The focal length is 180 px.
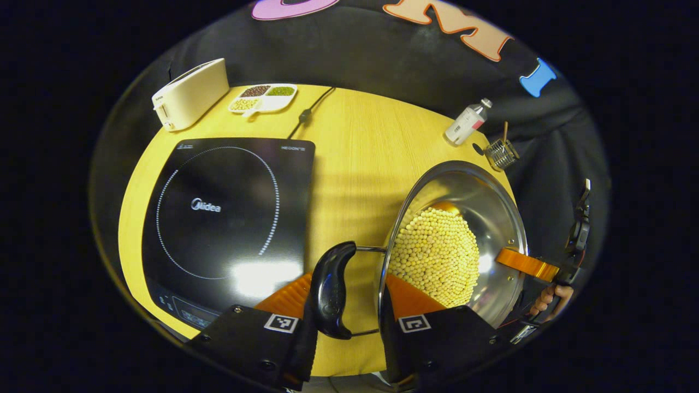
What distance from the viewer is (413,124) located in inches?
15.58

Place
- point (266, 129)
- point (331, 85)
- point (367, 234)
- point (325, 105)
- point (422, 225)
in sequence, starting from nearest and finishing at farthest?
point (422, 225) < point (367, 234) < point (266, 129) < point (325, 105) < point (331, 85)

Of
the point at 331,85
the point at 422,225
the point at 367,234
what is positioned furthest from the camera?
the point at 331,85

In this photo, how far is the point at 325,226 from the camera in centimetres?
24.0

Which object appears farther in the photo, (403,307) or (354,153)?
(354,153)

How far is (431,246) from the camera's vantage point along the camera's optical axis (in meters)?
0.196

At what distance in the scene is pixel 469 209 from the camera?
0.208 m

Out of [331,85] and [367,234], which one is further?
[331,85]

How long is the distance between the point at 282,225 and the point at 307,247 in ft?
0.196

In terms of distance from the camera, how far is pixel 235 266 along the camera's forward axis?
0.145m

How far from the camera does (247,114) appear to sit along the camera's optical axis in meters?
0.282

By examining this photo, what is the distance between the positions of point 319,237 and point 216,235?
0.136 meters

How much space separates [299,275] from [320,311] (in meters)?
0.081

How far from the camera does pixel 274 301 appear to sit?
84mm

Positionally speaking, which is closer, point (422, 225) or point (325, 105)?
point (422, 225)

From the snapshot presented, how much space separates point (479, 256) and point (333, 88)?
564 mm

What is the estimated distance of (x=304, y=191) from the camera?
0.670ft

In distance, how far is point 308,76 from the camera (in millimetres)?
375

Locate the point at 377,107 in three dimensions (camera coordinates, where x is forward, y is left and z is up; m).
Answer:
(0.396, -0.070, 0.281)

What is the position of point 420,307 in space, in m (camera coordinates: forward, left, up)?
(0.078, -0.041, -0.071)

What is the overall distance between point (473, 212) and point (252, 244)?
29.0 centimetres

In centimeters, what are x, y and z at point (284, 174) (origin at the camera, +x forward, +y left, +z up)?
(20.6, 8.3, 3.8)

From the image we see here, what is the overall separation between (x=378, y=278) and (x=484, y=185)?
0.189 meters
